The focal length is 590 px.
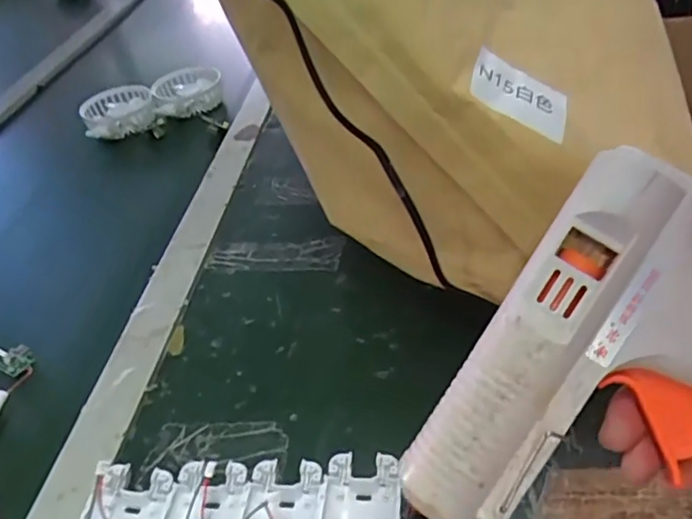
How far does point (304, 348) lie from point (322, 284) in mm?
71

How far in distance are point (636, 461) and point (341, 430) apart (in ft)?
0.631

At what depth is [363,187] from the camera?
1.273 feet

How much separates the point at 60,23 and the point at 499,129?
135.4 centimetres

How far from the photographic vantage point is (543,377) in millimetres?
230

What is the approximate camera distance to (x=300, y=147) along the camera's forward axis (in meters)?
0.401

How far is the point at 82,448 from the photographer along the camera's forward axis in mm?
398

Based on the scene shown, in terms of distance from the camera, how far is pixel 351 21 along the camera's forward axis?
30.5 centimetres

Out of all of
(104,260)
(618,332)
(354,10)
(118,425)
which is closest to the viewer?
(618,332)

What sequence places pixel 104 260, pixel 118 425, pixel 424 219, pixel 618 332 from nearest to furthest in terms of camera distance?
1. pixel 618 332
2. pixel 424 219
3. pixel 118 425
4. pixel 104 260

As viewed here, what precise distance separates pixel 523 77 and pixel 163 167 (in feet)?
1.722

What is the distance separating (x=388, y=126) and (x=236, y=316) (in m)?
0.221

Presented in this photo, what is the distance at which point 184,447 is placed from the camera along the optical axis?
39.0 cm

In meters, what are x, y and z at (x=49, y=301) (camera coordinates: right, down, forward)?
(-0.377, 0.054, 0.770)

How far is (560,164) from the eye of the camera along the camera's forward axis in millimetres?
313

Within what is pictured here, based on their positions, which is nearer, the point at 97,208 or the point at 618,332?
the point at 618,332

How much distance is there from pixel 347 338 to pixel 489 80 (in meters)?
0.219

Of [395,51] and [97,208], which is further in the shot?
[97,208]

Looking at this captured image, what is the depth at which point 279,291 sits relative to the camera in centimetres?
48.8

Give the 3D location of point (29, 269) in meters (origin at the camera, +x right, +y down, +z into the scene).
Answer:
(-0.413, 0.013, 0.792)

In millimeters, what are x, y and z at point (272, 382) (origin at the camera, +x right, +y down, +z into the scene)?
(-52, 87, 422)

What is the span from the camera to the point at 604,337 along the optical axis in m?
0.231

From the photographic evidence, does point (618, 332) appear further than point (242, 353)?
No
